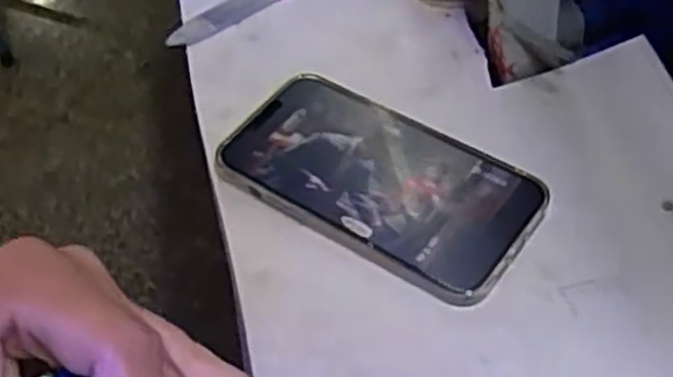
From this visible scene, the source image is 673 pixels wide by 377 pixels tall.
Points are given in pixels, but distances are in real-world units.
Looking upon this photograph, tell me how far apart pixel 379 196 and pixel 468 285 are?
0.222ft

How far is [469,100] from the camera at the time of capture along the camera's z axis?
469 mm

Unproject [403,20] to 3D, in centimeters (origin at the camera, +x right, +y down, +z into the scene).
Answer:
(4.2, -10.3, 52.7)

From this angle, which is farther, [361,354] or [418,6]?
[418,6]

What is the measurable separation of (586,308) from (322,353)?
0.395 ft

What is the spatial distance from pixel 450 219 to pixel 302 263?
0.244 ft

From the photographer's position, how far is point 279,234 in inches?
17.03

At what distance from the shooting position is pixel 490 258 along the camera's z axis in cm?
39.5

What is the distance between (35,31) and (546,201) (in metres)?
1.60

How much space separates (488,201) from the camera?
416 mm

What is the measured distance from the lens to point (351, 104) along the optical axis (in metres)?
0.47

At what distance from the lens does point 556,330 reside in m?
0.38

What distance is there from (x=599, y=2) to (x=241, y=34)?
30.2 cm

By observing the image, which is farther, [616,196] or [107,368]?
[616,196]

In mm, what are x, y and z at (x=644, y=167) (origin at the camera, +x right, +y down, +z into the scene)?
(154, -11, 423)

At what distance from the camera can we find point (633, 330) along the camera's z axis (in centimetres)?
37.4

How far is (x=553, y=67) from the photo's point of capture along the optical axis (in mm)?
469

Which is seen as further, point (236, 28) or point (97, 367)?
point (236, 28)

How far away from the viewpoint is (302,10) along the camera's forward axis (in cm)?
53.9

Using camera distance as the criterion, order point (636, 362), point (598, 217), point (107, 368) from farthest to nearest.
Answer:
1. point (598, 217)
2. point (636, 362)
3. point (107, 368)

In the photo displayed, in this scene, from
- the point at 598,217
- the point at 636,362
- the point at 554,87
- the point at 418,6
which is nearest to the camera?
the point at 636,362

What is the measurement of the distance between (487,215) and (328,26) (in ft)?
0.59

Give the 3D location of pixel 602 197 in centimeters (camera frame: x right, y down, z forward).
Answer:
(13.1, 0.4, 41.7)
